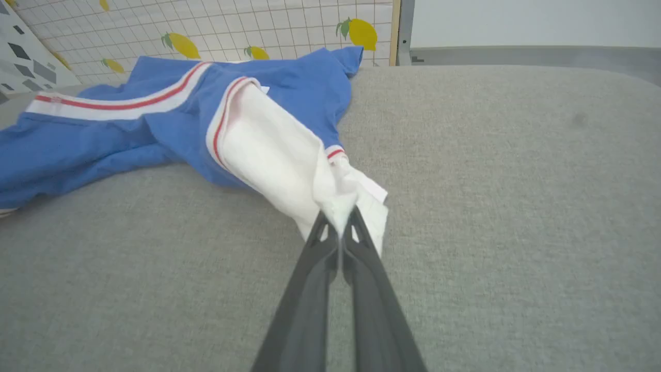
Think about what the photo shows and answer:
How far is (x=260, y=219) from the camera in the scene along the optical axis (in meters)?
0.186

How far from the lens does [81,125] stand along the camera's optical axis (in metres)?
0.224

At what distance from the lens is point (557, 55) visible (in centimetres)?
83.1

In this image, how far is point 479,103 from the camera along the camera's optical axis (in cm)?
24.8

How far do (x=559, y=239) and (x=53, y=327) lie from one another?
33.5 cm

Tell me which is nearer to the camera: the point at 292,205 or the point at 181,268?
the point at 292,205

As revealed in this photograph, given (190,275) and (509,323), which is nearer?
(509,323)

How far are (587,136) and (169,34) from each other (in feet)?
3.409

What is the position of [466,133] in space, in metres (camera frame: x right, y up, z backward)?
(0.119, 0.045, -0.221)

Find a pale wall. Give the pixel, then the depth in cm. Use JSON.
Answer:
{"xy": [516, 23], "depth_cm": 77.7}

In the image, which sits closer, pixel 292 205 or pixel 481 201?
pixel 292 205

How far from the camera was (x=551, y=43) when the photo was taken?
805 mm

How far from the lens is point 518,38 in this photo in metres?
0.811

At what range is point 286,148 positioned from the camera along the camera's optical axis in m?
0.131

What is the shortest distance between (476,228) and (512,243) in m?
0.021

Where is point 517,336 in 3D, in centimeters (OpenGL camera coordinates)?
(9.8, -7.9, -12.8)

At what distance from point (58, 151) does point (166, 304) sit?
179 mm

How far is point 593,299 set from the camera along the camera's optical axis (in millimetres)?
135
